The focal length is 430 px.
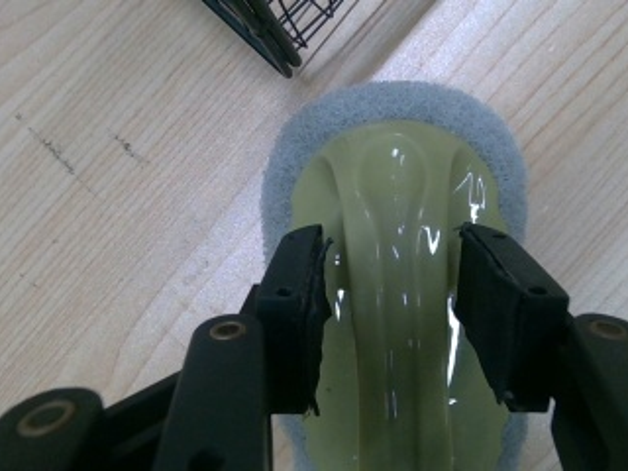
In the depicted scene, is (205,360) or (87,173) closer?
(205,360)

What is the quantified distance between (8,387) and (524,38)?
22.9cm

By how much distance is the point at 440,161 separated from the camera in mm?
84

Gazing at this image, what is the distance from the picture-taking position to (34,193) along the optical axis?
166 mm

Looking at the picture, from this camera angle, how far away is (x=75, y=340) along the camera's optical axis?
16.9 cm

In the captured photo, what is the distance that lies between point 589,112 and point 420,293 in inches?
3.89

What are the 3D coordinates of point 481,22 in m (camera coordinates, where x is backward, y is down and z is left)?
(-0.137, -0.071, -0.056)

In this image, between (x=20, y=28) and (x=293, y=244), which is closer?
(x=293, y=244)

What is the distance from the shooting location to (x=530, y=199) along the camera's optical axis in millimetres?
137

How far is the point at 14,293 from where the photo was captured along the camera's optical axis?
17.1 cm

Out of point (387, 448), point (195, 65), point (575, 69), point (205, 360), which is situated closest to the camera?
point (205, 360)

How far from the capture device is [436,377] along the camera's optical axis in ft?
0.28

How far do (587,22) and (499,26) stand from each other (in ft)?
0.09

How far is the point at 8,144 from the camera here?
0.17m

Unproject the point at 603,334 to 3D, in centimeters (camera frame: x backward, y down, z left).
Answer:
(-6.4, 1.6, -4.6)

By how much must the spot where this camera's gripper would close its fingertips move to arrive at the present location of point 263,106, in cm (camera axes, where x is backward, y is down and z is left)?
(-3.8, -5.2, 3.6)

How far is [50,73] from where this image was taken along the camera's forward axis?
16.1 centimetres

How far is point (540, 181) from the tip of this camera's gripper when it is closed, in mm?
67

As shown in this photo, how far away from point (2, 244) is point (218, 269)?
84 millimetres

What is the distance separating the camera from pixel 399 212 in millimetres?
84

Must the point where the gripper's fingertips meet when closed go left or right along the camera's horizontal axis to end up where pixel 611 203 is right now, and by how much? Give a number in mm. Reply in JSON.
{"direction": "right", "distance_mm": 79}

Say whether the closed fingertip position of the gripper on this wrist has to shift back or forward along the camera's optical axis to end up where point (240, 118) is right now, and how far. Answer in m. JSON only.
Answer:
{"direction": "forward", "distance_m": 0.040}

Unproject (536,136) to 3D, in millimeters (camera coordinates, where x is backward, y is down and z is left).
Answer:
(-136, -33, -74)

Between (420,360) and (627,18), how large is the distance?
0.13m

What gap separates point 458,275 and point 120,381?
0.454ft

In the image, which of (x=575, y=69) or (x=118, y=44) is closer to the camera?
(x=575, y=69)

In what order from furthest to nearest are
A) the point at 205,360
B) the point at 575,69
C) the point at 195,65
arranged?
the point at 195,65
the point at 575,69
the point at 205,360
